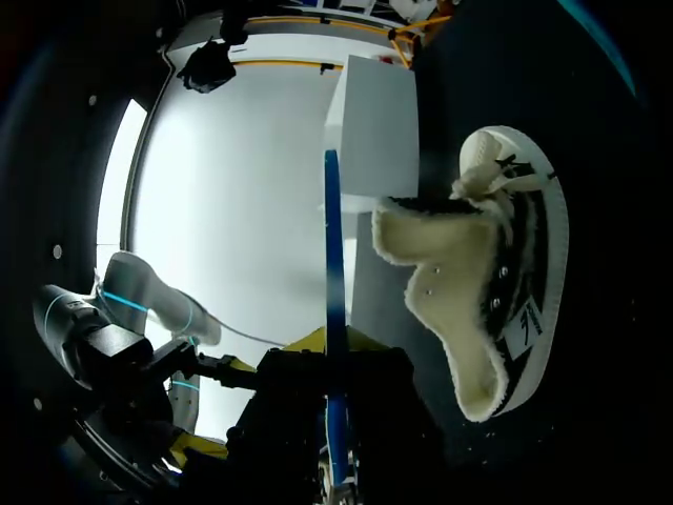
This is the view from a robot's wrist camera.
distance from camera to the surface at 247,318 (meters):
1.55
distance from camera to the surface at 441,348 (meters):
0.26
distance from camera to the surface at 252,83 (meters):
1.43
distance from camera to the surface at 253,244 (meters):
1.54
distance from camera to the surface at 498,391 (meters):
0.10
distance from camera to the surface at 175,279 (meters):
1.44
